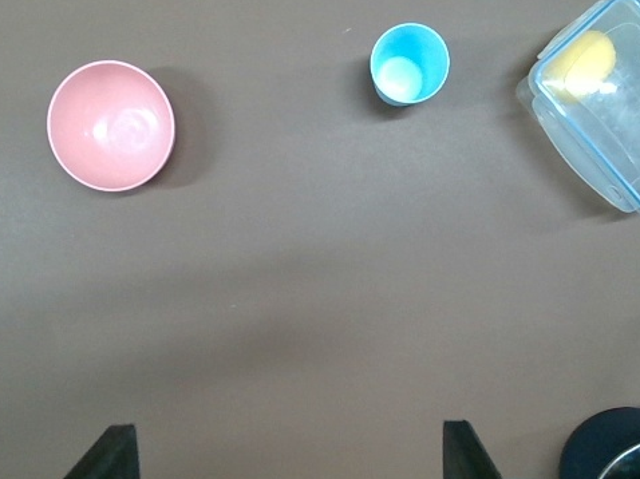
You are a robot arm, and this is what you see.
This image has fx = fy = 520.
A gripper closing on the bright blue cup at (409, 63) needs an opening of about 8.1cm.
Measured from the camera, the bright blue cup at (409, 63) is 56.6cm away.
